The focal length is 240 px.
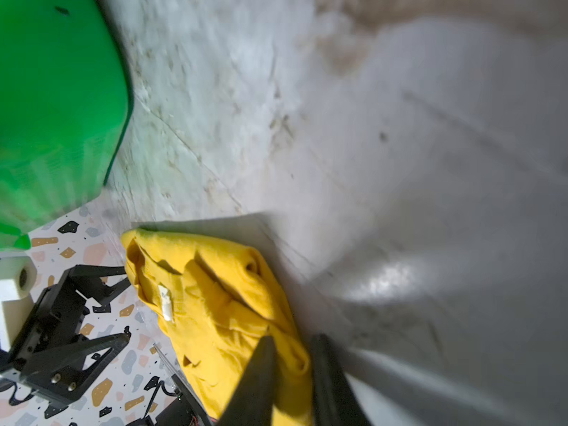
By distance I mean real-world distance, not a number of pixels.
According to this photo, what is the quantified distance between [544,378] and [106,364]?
1.182 feet

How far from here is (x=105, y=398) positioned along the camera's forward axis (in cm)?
69.9

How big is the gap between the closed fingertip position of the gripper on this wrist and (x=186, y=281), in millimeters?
69

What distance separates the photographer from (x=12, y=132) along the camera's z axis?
11.4 cm

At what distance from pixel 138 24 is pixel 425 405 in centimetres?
17.3

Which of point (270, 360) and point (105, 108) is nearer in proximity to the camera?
point (270, 360)

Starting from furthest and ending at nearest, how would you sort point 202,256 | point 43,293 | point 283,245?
point 43,293, point 202,256, point 283,245

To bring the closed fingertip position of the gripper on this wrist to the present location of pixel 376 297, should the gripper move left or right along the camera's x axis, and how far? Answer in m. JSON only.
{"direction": "right", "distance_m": 0.021}

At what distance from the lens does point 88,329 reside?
692mm

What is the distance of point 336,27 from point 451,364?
78mm

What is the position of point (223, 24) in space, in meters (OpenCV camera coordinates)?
(-0.018, -0.053, 0.072)

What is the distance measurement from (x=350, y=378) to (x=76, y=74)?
0.18 m

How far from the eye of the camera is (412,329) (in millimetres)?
62

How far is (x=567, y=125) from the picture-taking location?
0.104ft

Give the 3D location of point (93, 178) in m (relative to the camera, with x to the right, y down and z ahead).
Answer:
(-0.173, -0.029, 0.225)

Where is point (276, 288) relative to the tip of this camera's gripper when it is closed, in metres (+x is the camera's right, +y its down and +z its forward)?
(-0.008, -0.021, 0.002)

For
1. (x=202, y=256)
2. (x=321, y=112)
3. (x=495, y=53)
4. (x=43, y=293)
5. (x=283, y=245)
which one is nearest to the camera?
(x=495, y=53)

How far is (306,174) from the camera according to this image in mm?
70

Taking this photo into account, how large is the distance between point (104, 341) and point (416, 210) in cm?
32.5

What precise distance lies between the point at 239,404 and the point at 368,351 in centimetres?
4.2

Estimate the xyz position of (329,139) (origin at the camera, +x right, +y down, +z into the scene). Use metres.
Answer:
(0.012, -0.017, 0.060)

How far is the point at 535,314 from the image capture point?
42 millimetres

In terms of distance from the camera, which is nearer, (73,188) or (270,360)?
(270,360)

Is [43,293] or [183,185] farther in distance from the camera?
[43,293]

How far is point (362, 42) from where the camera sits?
4.7cm

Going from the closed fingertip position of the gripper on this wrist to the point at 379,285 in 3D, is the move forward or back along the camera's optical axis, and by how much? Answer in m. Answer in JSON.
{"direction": "back", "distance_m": 0.031}

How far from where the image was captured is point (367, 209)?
59 millimetres
